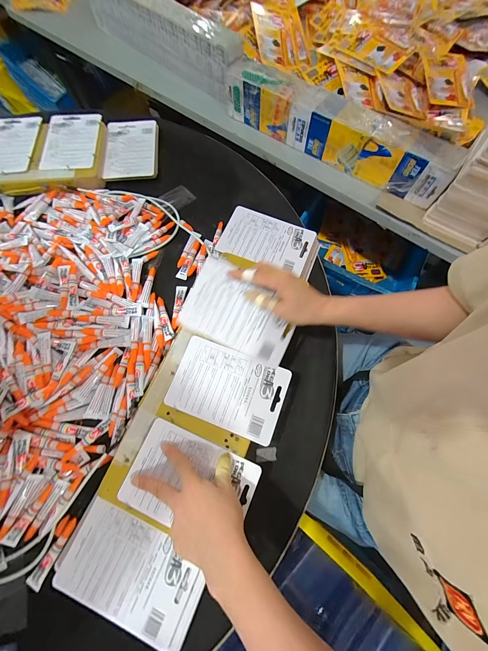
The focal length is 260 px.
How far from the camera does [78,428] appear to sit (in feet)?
1.333

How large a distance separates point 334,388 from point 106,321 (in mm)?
407

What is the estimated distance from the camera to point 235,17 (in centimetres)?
70.0

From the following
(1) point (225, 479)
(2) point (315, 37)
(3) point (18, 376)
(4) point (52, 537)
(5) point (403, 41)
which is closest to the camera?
(1) point (225, 479)

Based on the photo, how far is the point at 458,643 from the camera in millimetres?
164

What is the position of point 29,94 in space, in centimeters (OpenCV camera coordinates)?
(-124.1, -133.3, 151.7)

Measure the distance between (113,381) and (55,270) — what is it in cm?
23.5

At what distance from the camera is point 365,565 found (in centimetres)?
46.3

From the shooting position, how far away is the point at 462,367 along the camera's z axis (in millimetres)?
195

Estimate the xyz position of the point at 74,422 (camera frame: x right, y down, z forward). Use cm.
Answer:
(-26.7, 15.3, 41.2)

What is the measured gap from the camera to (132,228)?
0.528 m

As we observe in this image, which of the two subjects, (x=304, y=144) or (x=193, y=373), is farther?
(x=304, y=144)

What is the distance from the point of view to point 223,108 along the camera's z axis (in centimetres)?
66.9

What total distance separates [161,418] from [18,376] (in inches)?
9.85

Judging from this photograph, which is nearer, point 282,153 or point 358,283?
point 282,153

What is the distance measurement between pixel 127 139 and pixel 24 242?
0.327m

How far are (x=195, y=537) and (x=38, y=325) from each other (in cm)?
41.0

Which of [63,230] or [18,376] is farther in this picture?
[63,230]

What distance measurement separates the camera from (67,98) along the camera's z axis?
131.8 cm

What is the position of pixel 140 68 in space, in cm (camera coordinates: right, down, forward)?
(-32.1, -79.6, 81.2)

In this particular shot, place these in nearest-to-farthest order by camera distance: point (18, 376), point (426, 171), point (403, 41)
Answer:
point (18, 376), point (426, 171), point (403, 41)

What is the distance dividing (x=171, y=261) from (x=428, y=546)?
1.663 feet

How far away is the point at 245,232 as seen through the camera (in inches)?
19.59
